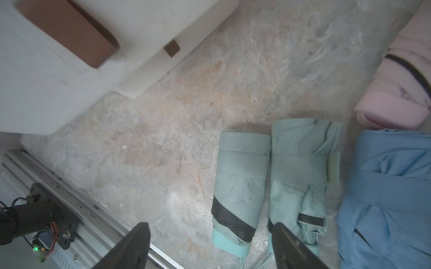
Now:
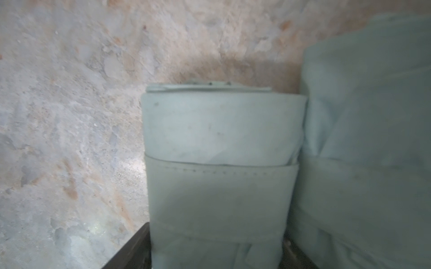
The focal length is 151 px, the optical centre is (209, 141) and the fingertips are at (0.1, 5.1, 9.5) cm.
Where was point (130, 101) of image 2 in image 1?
[211, 135]
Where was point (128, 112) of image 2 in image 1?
[209, 139]
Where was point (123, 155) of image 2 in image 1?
[204, 155]
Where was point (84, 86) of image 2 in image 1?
[195, 129]
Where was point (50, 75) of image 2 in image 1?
[184, 124]
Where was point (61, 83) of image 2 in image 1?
[187, 127]
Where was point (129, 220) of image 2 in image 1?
[201, 186]
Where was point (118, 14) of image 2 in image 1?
[212, 107]
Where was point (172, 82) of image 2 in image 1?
[229, 129]
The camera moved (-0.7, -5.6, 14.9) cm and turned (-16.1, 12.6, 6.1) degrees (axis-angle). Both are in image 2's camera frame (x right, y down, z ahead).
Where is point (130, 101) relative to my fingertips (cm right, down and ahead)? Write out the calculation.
Same point in image 1: (211, 135)
Lens distortion: small
With the camera's turn undone = (211, 135) rotated by (16.1, -12.6, -6.1) degrees = (173, 92)
Disparity in x = 173 - 130 = 43 px
Pixels from centre = 173 - 209 = -36 px
Depth = (focal length * move right - pixels from centre * move ahead) / disparity = (151 * (-0.7) - (-36) * 14.9) / 43 = (-105.7 - (-536.4)) / 43 = 430.7 / 43 = 10.0 cm
Right of the camera: about -5.3 cm
Down from the camera: about -2.5 cm
From the fingertips = (right, down, depth) - fingertips = (-5.3, -2.5, 10.0) - (0.1, 5.1, 9.5) = (-5.4, -7.6, 0.5) cm
Is that point where the fingertips would close? no
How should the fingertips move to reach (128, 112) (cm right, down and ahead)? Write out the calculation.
Same point in image 1: (209, 139)
Lens distortion: small
With the camera's turn undone = (209, 139) rotated by (16.1, -12.6, -6.1) degrees = (172, 96)
Disparity in x = 172 - 128 = 44 px
Pixels from centre = 172 - 209 = -37 px
Depth = (focal length * move right - pixels from centre * move ahead) / disparity = (151 * (-0.7) - (-37) * 14.9) / 44 = (-105.7 - (-551.3)) / 44 = 445.6 / 44 = 10.1 cm
Right of the camera = (x - centre x) * depth / focal length = (128 - 209) * 10.1 / 151 = -5.4 cm
Down from the camera = (y - centre y) * depth / focal length = (112 - 141) * 10.1 / 151 = -1.9 cm
From the fingertips = (right, down, depth) - fingertips = (-5.4, -1.9, 10.1) - (0.1, 5.1, 9.5) = (-5.5, -7.0, 0.6) cm
Is that point where the fingertips would close? no
